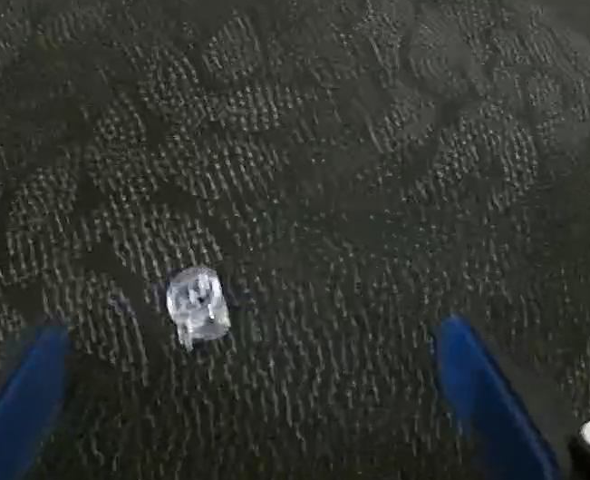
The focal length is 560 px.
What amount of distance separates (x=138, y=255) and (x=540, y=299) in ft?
0.311

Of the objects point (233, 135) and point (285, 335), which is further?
point (233, 135)

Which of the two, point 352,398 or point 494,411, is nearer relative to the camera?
point 494,411

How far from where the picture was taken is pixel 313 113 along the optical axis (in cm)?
14.5

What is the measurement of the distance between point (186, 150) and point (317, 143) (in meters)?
0.034

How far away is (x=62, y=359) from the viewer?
0.109 m

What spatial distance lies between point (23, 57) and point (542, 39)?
170mm

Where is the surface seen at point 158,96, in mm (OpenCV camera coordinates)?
(-37, -39, 145)

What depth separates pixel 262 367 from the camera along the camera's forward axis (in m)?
0.114

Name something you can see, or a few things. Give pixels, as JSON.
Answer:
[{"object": "small silver ring", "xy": [197, 303]}]

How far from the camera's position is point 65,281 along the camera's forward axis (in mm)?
119

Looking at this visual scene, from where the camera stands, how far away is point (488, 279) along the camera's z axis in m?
0.125

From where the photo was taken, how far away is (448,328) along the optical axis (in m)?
0.113

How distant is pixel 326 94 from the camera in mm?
148

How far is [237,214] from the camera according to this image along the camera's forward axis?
0.425 feet

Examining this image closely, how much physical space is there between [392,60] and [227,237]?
0.074 m

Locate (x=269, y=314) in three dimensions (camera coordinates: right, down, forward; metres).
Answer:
(-0.005, 0.016, 0.119)

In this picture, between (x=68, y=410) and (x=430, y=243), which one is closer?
(x=68, y=410)
